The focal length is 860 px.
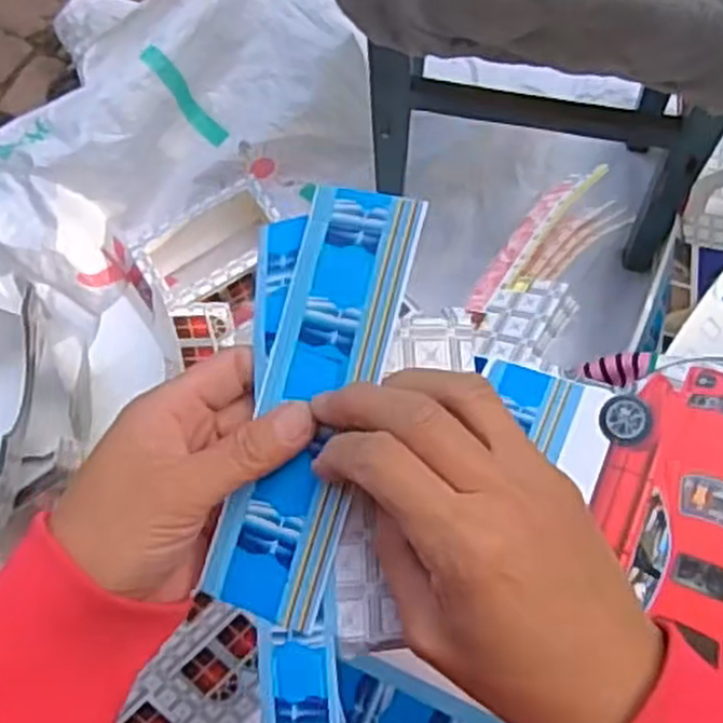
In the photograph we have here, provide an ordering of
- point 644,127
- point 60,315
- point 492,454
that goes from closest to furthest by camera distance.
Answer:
1. point 492,454
2. point 644,127
3. point 60,315

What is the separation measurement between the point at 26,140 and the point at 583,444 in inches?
28.36

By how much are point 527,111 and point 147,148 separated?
1.374 ft

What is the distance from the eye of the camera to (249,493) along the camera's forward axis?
1.131ft

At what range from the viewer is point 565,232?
0.56 m

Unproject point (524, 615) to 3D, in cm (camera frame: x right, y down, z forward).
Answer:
(5.1, 7.6, 26.6)

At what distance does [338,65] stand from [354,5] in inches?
11.31

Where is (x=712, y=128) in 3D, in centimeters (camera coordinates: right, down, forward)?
(32.7, -21.7, 76.0)

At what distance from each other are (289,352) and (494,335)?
0.572 ft

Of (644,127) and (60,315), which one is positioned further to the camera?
(60,315)

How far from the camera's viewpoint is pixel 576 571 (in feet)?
0.90

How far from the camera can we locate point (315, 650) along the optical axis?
0.32 meters

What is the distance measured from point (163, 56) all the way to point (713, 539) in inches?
29.76

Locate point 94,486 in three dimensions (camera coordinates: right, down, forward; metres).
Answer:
(-0.096, 0.044, 0.324)

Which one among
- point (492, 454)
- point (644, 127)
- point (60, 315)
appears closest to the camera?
point (492, 454)

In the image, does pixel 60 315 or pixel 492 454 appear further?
pixel 60 315

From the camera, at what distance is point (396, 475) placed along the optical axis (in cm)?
27.8

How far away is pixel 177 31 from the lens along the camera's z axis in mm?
924

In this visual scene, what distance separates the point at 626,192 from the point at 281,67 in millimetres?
441

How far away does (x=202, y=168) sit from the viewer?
971 millimetres

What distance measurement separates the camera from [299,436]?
330mm

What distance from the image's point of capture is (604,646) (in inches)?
10.73
